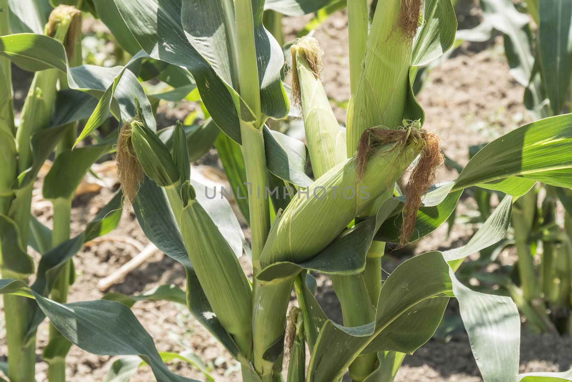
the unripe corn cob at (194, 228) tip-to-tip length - 26.1 centimetres
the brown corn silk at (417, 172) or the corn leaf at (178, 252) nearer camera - The brown corn silk
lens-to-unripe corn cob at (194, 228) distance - 85.7 centimetres
